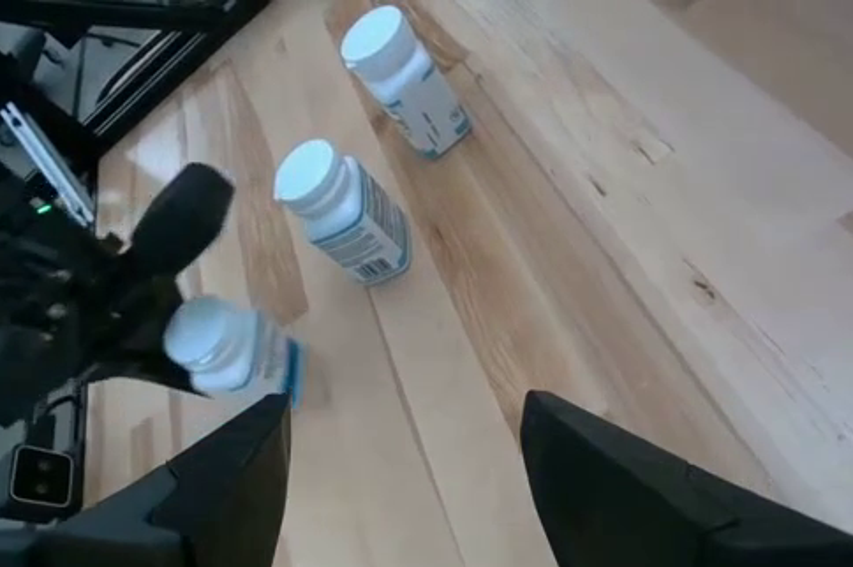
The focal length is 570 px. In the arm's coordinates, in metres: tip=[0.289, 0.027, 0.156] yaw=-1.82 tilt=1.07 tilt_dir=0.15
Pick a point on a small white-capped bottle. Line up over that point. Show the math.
Small white-capped bottle: at (386, 55)
Going straight down, the gripper lands at: (627, 561)
Offset right in the picture ≈ -0.042 m
Offset up in the picture ≈ 0.253 m
Picture right, in the arm's axes = (cos(yaw), sin(yaw)) = (cos(-1.82), sin(-1.82)) = (-0.247, -0.969)
Picture up, in the arm's axes = (-sin(yaw), cos(yaw)) = (0.969, -0.247)
Move = offset right × picture right + offset up × picture up = -0.042 × (-0.247, -0.969) + 0.253 × (0.969, -0.247) = (0.256, -0.022) m
New position = tip + move = (0.289, 0.027) + (0.256, -0.022) = (0.545, 0.005) m
Distance to move = √(0.256² + (-0.022)²) = 0.257 m
Lined up before moving (within 0.02 m)? 0.257 ≥ 0.02, so no
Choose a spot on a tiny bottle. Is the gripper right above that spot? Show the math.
Tiny bottle: at (237, 353)
Going straight down, the gripper lands at: (627, 561)
Offset right in the picture ≈ -0.151 m
Offset up in the picture ≈ 0.107 m
Picture right, in the arm's axes = (cos(yaw), sin(yaw)) = (cos(-1.82), sin(-1.82)) = (-0.247, -0.969)
Picture up, in the arm's axes = (-sin(yaw), cos(yaw)) = (0.969, -0.247)
Move = offset right × picture right + offset up × picture up = -0.151 × (-0.247, -0.969) + 0.107 × (0.969, -0.247) = (0.141, 0.120) m
New position = tip + move = (0.289, 0.027) + (0.141, 0.120) = (0.430, 0.147) m
Distance to move = √(0.141² + 0.120²) = 0.185 m
Lined up (within 0.02 m)? 0.185 ≥ 0.02, so no
